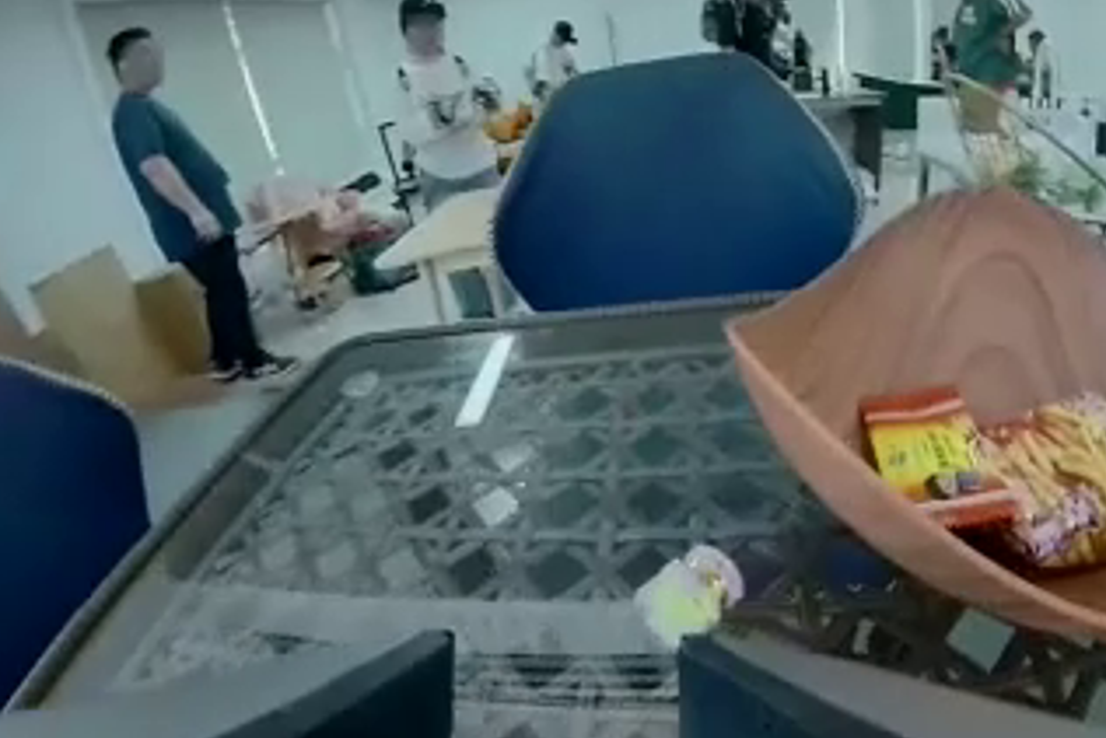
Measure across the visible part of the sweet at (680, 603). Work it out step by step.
Physical size ≈ 3.7 cm
Opposite edges: (649, 631), (731, 560)
Size in pixels = sqrt((731 - 649)^2 + (631 - 560)^2) = 108 px
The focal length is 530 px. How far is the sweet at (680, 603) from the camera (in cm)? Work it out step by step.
Distance = focal length * physical size / size in pixels = 530 * 3.7 / 108 = 18.2 cm
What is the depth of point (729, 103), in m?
0.575
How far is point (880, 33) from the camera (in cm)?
446.9
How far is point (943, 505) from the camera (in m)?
0.153
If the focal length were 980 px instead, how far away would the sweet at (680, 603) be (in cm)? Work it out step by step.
Distance = focal length * physical size / size in pixels = 980 * 3.7 / 108 = 33.6 cm
